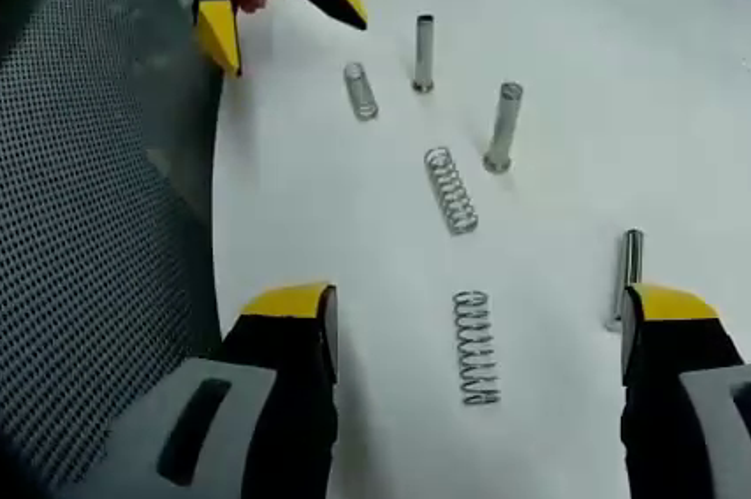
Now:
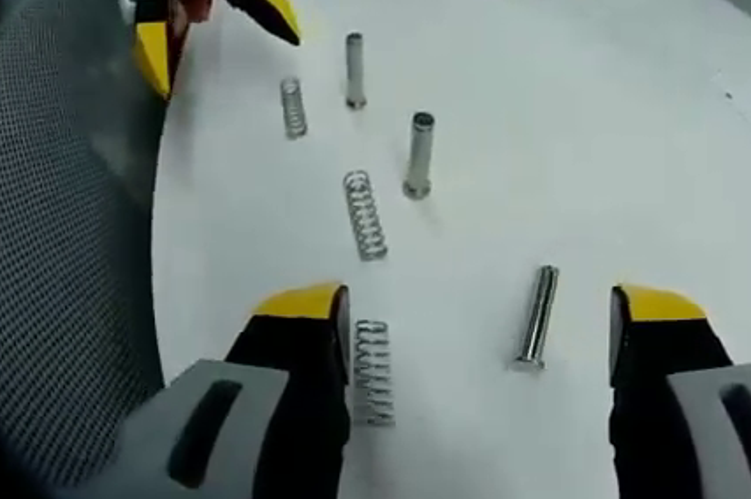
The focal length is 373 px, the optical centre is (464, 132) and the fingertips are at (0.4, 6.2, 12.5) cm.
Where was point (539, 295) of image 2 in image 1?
[627, 258]
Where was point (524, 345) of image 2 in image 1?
[620, 305]
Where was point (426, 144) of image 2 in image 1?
[512, 116]
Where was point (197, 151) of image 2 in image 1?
[260, 139]
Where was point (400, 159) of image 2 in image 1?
[477, 135]
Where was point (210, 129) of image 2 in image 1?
[272, 117]
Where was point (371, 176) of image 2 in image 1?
[452, 152]
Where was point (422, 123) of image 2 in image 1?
[512, 93]
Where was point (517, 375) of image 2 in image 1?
[612, 336]
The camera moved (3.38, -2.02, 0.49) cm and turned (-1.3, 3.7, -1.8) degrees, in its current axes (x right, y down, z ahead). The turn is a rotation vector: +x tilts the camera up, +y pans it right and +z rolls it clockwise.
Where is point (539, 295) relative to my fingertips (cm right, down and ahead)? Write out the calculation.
Match in image 1: (627, 258)
Lens distortion: too large to triangulate
Estimated depth ≈ 18.2 cm
Right of the camera ≈ 4.0 cm
Down from the camera ≈ 8.7 cm
Offset = (right, down, depth) - fingertips = (4.0, 8.7, 18.2) - (0.4, 6.2, 12.5) = (3.6, 2.5, 5.7) cm
Would closing now pinch that exact spot? no
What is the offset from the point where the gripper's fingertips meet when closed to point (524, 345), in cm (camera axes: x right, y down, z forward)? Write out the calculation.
Match in image 1: (620, 305)
Lens distortion: too large to triangulate
Estimated depth ≈ 16.0 cm
Right of the camera ≈ 3.0 cm
Down from the camera ≈ 10.5 cm
Offset = (right, down, depth) - fingertips = (3.0, 10.5, 16.0) - (0.4, 6.2, 12.5) = (2.6, 4.3, 3.5) cm
Would closing now pinch that exact spot? no
